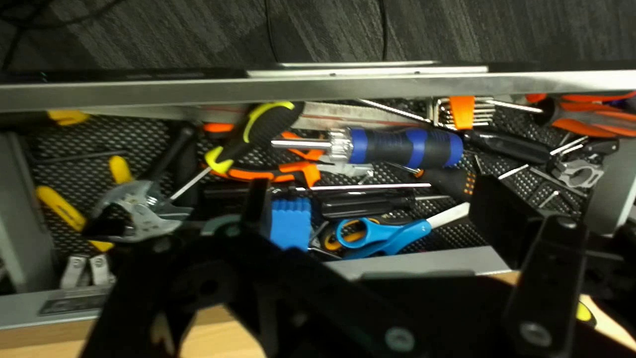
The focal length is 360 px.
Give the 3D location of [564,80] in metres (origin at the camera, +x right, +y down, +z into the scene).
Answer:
(0.202, -0.079, 0.302)

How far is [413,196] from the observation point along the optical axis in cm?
40.5

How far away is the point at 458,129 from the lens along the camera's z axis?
36.1 centimetres

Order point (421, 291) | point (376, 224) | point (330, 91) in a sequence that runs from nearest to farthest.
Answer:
1. point (421, 291)
2. point (330, 91)
3. point (376, 224)

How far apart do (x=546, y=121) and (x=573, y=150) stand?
8.2 centimetres

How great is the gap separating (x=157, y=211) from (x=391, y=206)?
243mm

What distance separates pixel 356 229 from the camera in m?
0.41

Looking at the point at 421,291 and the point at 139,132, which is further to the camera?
the point at 139,132

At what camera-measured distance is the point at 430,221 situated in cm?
41.5

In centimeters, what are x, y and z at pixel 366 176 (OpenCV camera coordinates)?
(4.9, 0.2, 39.0)

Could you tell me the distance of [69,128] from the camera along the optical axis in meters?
0.35

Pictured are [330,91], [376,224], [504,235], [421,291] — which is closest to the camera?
[421,291]

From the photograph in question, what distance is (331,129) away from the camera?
347mm

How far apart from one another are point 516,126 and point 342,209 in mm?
219

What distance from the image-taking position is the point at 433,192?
41.4cm

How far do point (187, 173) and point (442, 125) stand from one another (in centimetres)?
25.9

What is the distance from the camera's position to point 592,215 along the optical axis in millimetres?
489

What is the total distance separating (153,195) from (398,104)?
10.23 inches

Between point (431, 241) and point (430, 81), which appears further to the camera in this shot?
point (431, 241)

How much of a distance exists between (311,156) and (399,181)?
4.23 inches

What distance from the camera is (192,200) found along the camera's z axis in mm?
374

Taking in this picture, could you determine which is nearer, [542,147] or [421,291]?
[421,291]

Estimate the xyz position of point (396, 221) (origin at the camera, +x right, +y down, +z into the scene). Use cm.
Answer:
(8.7, 5.3, 41.9)
